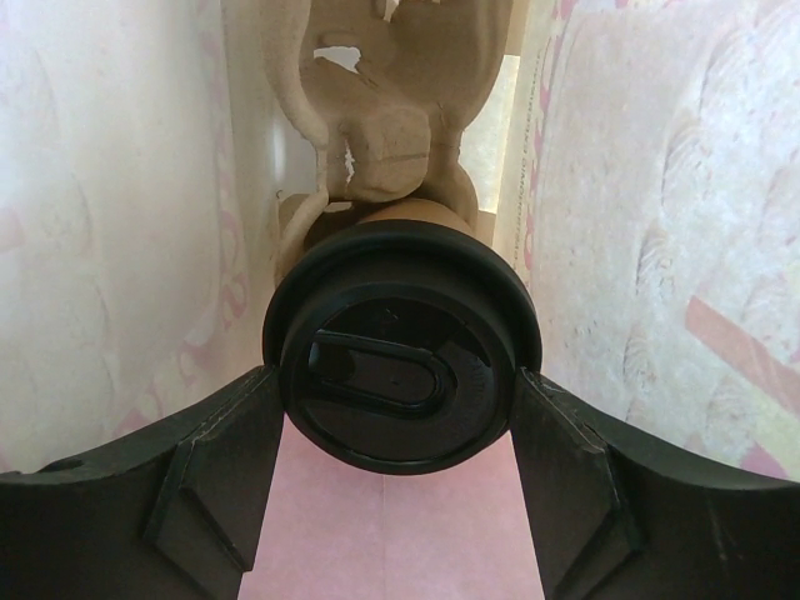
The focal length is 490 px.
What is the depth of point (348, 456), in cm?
15.3
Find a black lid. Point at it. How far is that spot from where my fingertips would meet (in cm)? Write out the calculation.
Where the fingertips would meet: pixel (387, 360), depth ≈ 14.9 cm
Black lid: pixel (393, 328), depth ≈ 13.5 cm
Ahead = object depth - fingertip depth = 13.5 - 14.9 = -1.4 cm
Right of the fingertips ≈ 0.2 cm
Down from the fingertips ≈ -1.1 cm
Total distance = √(ahead² + right² + down²) = √((-1.4)² + 0.2² + (-1.1)²) = 1.8 cm
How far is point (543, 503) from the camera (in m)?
0.114
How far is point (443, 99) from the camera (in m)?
0.197
